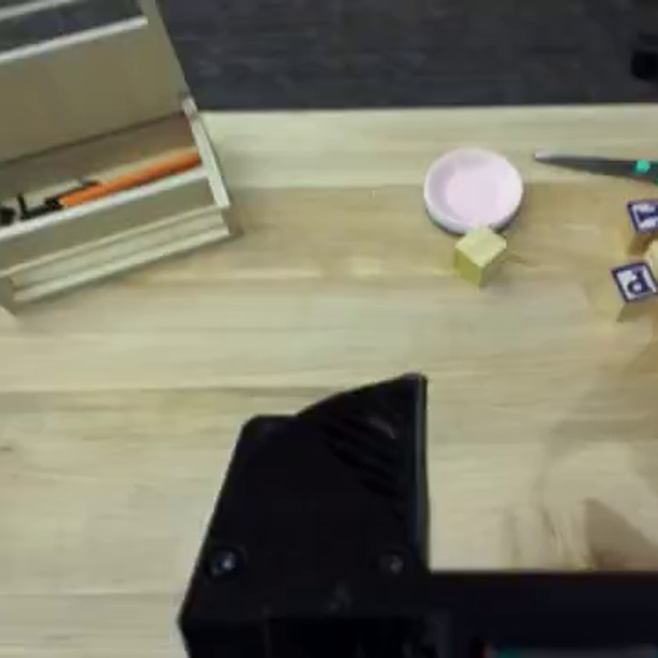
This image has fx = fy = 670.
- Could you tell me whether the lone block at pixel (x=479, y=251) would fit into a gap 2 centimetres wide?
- no
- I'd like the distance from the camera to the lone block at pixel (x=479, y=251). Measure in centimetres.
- Maybe 49.9 centimetres.
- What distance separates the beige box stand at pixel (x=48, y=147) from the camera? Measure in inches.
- Around 21.1 inches.
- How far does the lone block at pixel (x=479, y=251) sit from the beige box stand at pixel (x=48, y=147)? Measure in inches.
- Somewhere around 14.1 inches.
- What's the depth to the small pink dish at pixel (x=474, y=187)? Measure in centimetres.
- Roughly 55.9 centimetres.
